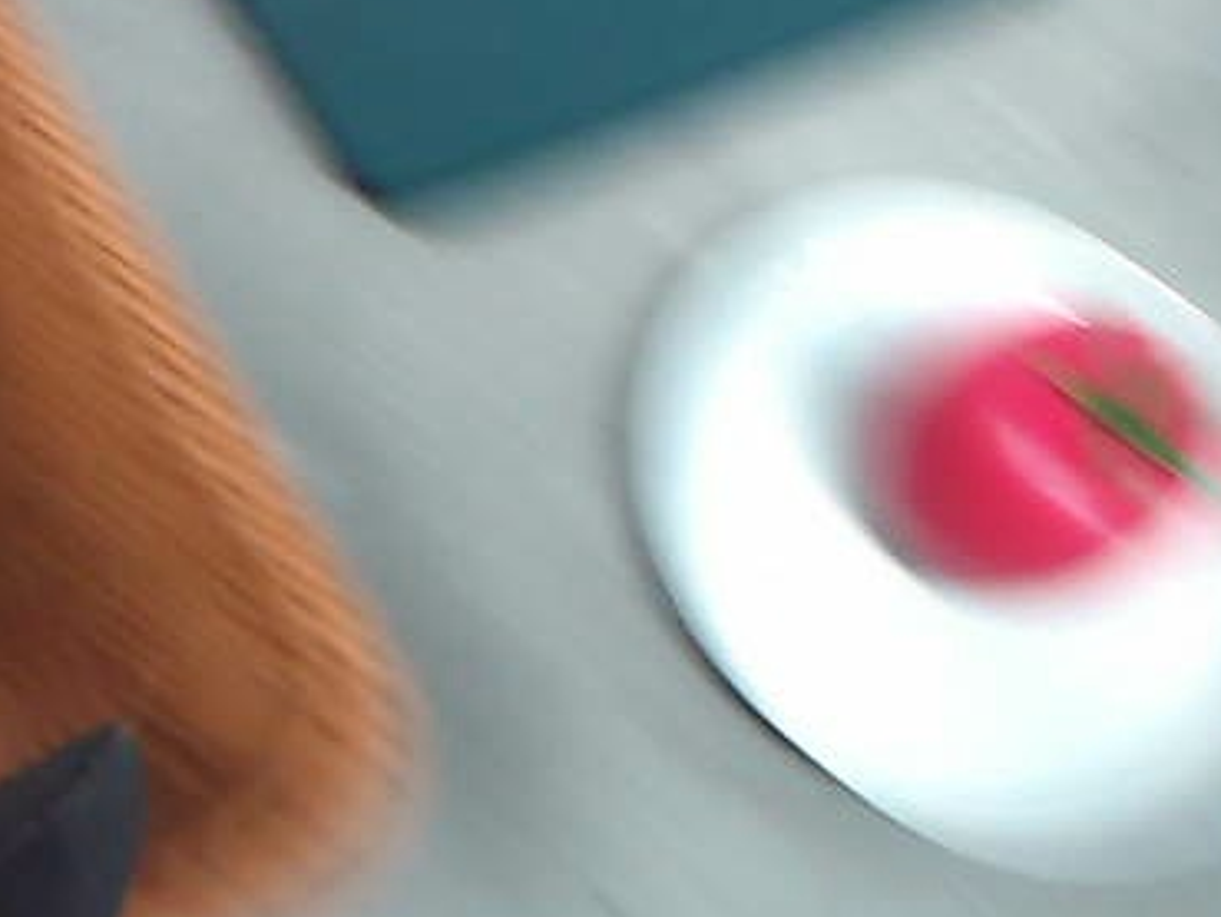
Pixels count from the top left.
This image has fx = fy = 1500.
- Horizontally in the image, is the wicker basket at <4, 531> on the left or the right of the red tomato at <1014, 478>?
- Left
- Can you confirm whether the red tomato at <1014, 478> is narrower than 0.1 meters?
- Yes
